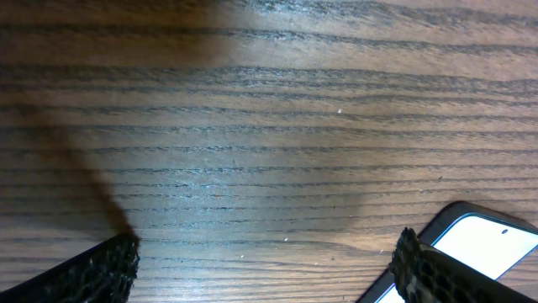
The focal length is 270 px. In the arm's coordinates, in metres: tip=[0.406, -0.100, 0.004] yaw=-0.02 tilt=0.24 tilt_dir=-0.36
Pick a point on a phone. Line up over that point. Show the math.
Phone: pixel (486, 238)
Spot straight below the gripper: (260, 224)
Offset right in the image ≈ 0.113 m
Offset up in the image ≈ -0.027 m
Image right, in the arm's axes = (cos(yaw), sin(yaw)) = (cos(-0.02), sin(-0.02)) = (1.000, -0.020)
Image up, in the arm's axes = (-sin(yaw), cos(yaw)) = (0.020, 1.000)
Move = offset right · image right + offset up · image up = 0.113 · (1.000, -0.020) + (-0.027) · (0.020, 1.000) = (0.112, -0.029) m
New position = tip + move = (0.406, -0.100) + (0.112, -0.029) = (0.518, -0.129) m
Length of the move = √(0.112² + (-0.029)²) = 0.116 m
Lined up already (within 0.02 m)? 0.116 ≥ 0.02, so no
